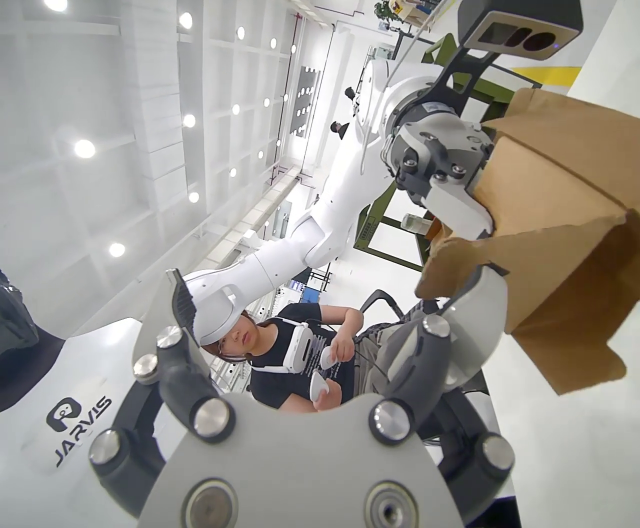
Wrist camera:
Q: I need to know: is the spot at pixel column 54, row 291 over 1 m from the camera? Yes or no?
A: yes
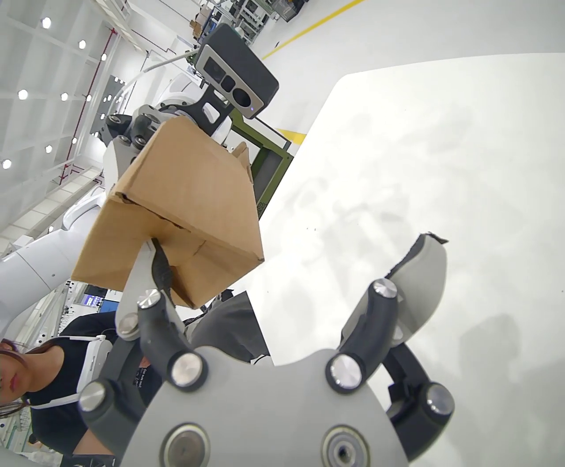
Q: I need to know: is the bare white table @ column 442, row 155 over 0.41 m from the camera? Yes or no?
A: no
